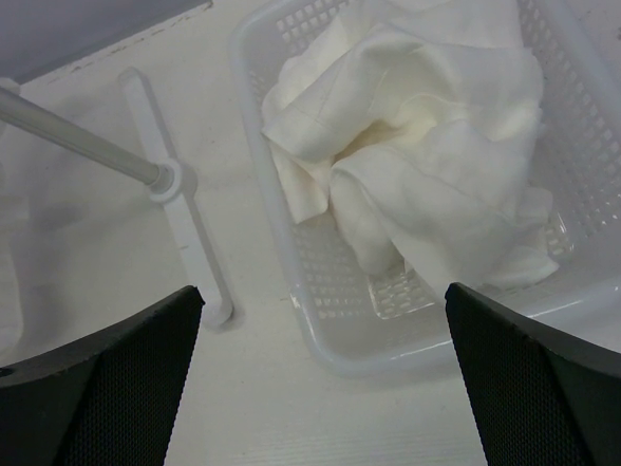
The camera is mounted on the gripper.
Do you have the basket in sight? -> Yes.
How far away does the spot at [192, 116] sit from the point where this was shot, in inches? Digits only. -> 21
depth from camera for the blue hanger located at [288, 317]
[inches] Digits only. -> No blue hanger visible.
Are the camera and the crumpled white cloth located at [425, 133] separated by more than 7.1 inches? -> Yes.
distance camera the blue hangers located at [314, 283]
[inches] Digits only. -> Not visible.
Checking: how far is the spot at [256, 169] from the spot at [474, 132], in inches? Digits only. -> 7
